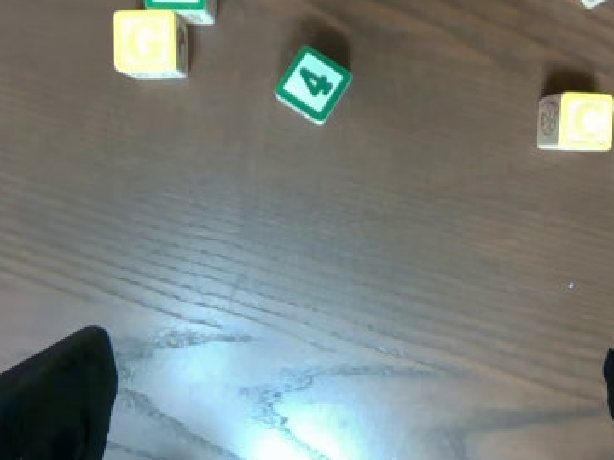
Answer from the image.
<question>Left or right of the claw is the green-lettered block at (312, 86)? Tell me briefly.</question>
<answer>From what I can see, left.</answer>
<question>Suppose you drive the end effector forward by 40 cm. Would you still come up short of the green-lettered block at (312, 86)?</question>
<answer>no</answer>
